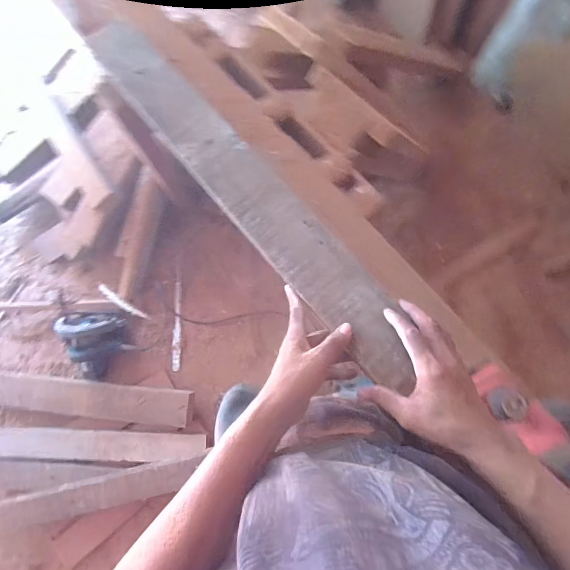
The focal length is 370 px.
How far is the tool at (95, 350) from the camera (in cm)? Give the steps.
Opposite edges: (54, 332), (128, 332)
True size parallel to the image plane ≈ 25.3 cm
Size in pixels = 128 - 54 = 74 px
Distance from the camera = focal length * true size / size in pixels = 370 * 25.3 / 74 = 126.5 cm
